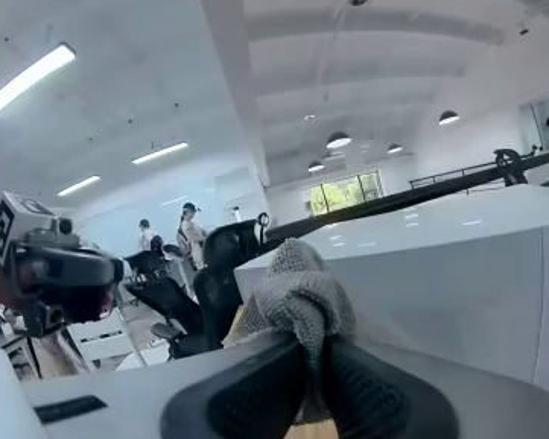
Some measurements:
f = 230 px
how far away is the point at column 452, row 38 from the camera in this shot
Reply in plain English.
From the lens, the point at column 452, row 38 is about 9.9 feet away.

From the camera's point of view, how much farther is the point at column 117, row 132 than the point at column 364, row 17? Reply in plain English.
The additional distance from the camera to the point at column 117, row 132, beyond the point at column 364, row 17, is 5.9 feet.

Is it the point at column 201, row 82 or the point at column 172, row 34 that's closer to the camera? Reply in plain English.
Comparing how far the point at column 201, row 82 and the point at column 172, row 34 are from the camera, the nearer is the point at column 172, row 34.

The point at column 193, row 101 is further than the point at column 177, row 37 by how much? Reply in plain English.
The additional distance from the camera to the point at column 193, row 101, beyond the point at column 177, row 37, is 5.3 feet.

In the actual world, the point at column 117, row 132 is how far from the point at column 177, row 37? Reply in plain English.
The point at column 177, row 37 lies at a distance from the point at column 117, row 132 of about 9.1 feet.

